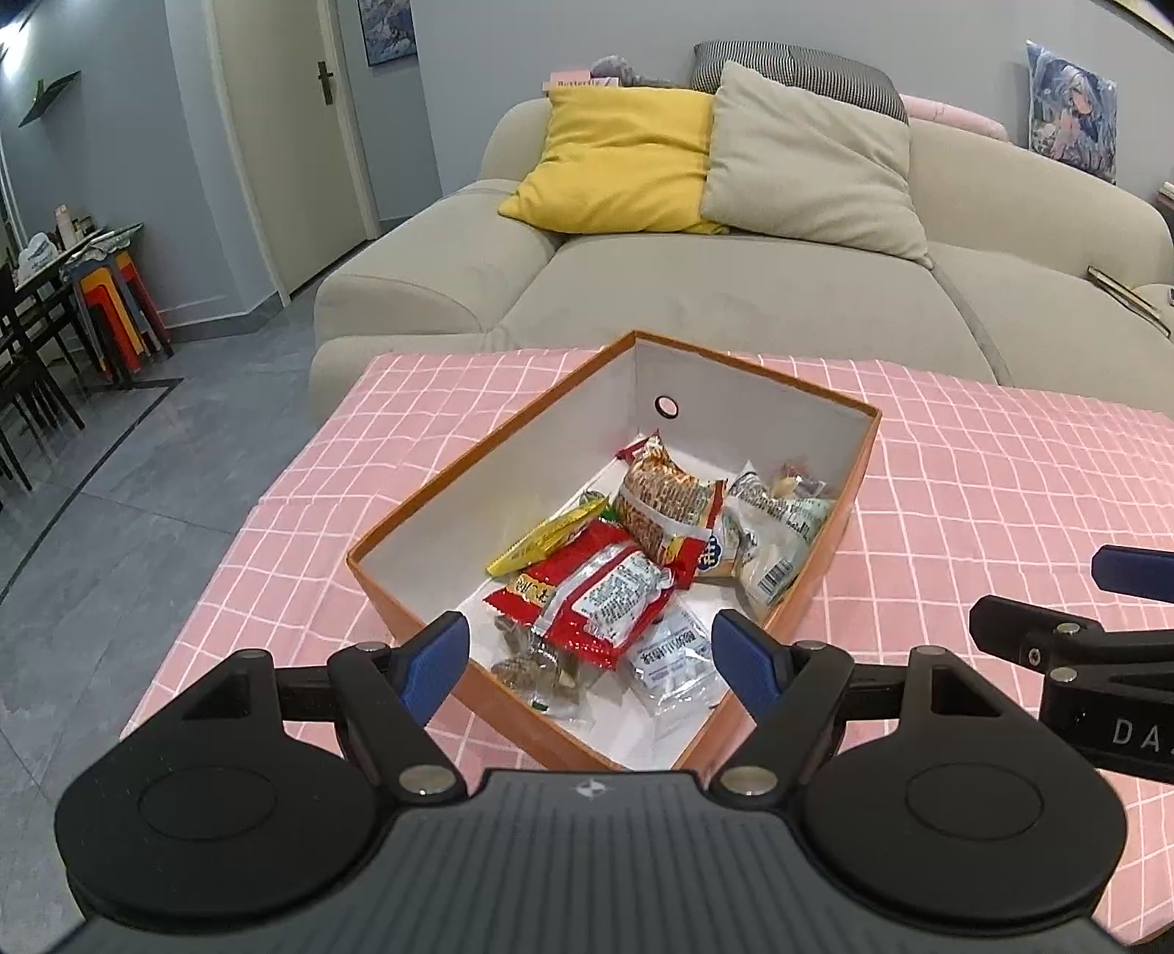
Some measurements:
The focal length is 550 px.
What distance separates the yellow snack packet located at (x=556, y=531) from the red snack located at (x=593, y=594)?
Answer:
Approximately 6.1cm.
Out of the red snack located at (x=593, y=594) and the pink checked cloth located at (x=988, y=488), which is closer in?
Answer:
Pretty sure it's the red snack.
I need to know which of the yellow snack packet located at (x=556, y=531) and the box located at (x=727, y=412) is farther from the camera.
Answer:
The more distant is the box.
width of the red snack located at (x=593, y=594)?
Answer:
About 7.3cm, judging by the image.
